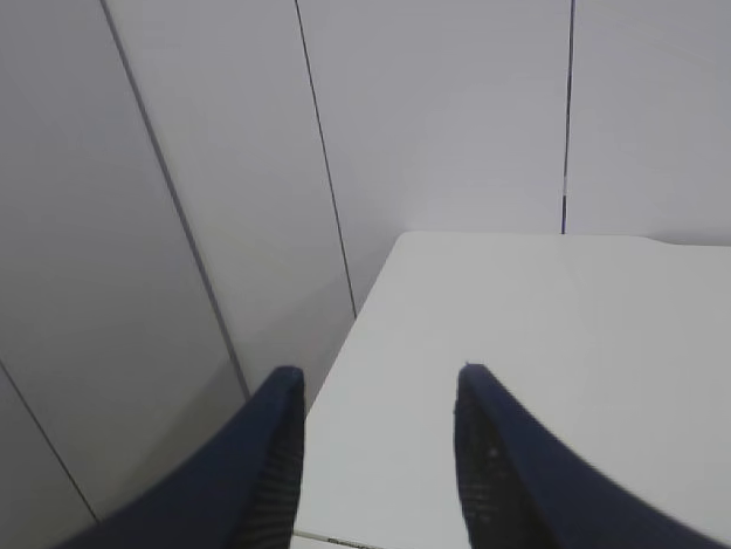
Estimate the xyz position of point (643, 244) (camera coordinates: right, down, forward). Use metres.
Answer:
(0.374, -0.041, 0.776)

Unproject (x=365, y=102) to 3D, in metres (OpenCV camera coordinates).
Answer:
(0.000, -0.231, 0.766)

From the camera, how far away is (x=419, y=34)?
0.693 meters

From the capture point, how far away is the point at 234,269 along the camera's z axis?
1000 millimetres

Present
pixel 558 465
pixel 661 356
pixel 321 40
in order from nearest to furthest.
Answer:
pixel 558 465, pixel 661 356, pixel 321 40

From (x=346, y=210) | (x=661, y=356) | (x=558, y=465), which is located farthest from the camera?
(x=346, y=210)

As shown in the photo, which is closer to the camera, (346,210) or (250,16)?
(250,16)

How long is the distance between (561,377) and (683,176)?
0.315 metres

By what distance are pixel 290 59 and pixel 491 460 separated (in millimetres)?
745

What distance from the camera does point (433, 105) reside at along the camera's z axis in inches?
29.27

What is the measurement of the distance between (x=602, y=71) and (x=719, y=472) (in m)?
0.437

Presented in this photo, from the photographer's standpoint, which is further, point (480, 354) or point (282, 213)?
point (282, 213)

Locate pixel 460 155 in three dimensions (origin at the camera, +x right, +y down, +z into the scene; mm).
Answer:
(129, -162, 774)

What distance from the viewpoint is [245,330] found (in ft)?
3.564

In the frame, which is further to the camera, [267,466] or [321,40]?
[321,40]

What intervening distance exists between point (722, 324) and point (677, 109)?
0.820ft

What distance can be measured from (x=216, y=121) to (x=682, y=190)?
63.5 cm

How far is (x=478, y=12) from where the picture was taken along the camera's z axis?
25.98 inches

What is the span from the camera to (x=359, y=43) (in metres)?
0.719

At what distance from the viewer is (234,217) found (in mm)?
933

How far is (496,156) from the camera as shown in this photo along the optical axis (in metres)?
0.761

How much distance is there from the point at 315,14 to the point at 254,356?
0.653 metres

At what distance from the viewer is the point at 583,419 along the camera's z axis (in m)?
0.550
